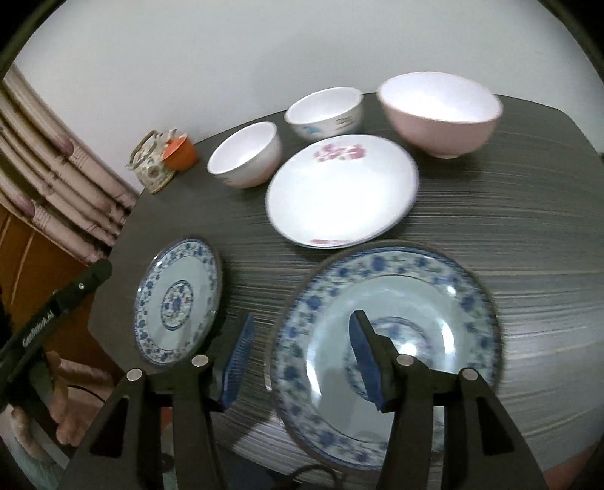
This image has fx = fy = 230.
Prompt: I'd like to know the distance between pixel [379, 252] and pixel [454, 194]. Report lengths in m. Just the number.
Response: 0.116

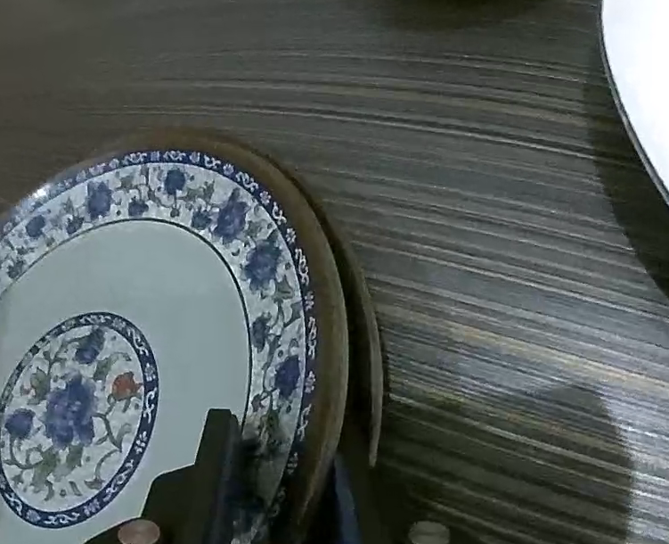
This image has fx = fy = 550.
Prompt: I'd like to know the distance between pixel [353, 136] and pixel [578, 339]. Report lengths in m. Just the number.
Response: 0.099

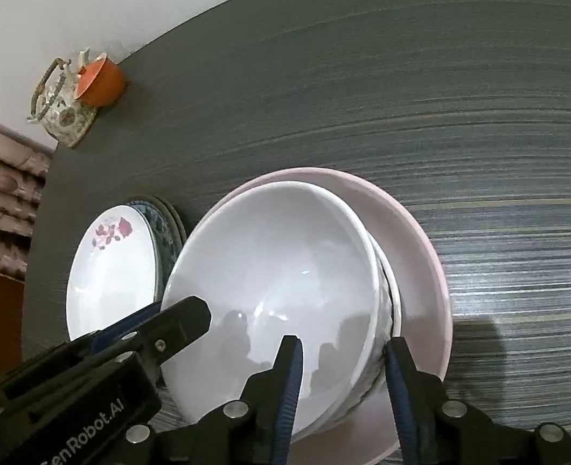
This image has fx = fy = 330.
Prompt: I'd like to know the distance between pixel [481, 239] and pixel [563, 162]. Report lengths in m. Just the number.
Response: 0.087

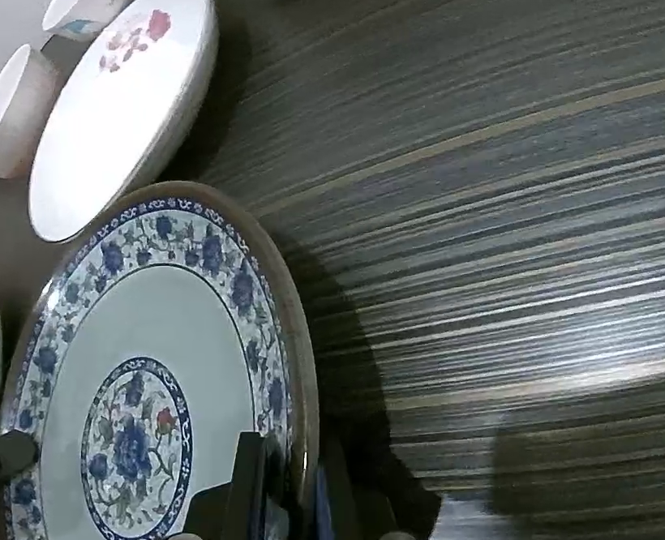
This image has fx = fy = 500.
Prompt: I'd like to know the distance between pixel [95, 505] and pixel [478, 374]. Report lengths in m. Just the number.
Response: 0.155

